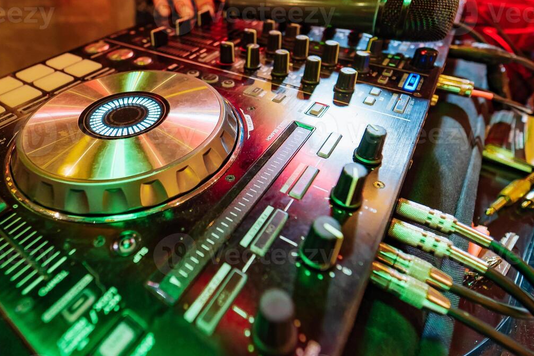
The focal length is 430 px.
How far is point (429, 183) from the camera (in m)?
0.278
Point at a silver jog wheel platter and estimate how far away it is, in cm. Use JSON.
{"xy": [123, 143], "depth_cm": 22.6}
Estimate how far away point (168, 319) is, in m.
0.177
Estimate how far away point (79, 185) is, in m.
0.210
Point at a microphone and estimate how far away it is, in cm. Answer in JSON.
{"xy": [355, 10], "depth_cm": 33.6}
